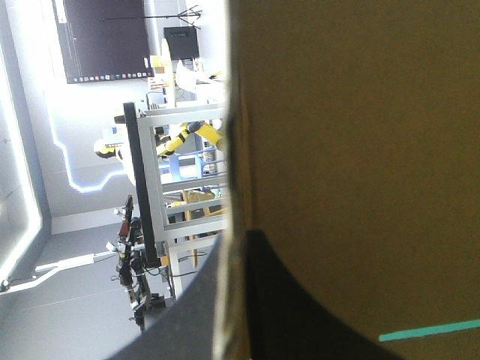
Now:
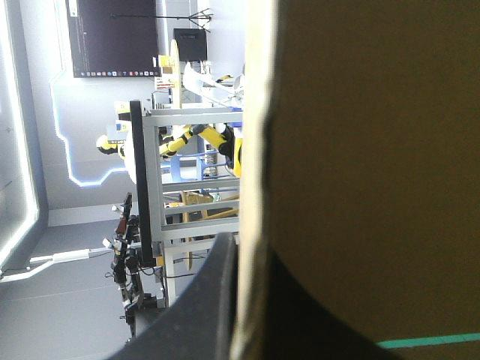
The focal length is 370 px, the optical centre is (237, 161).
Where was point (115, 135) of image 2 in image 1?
[112, 138]
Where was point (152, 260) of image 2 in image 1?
[157, 260]
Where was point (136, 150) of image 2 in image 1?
[133, 152]
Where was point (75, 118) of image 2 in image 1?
[71, 125]
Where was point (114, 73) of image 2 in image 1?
[107, 77]
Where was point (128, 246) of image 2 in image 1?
[132, 248]
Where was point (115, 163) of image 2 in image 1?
[114, 167]
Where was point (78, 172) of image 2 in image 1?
[78, 179]
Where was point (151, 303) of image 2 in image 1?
[159, 303]
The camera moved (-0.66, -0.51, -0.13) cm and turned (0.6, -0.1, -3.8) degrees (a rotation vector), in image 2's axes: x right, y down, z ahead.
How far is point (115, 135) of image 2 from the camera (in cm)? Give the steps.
Same point in image 1: (112, 138)
Lens distortion: small
Without the rotation = (112, 138) rotated by (-0.6, 0.1, 3.8) degrees = (114, 134)
Shift in x = 114 - 115 = -1 px, too small to triangulate
Estimated depth ≈ 247.3 cm
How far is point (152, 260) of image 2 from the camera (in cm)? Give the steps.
Same point in image 1: (157, 260)
Lens distortion: small
Without the rotation = (157, 260) rotated by (-0.6, 0.1, 3.8) degrees = (151, 259)
Shift in x = 151 - 152 = -1 px, too small to triangulate
Estimated depth ≈ 178.4 cm
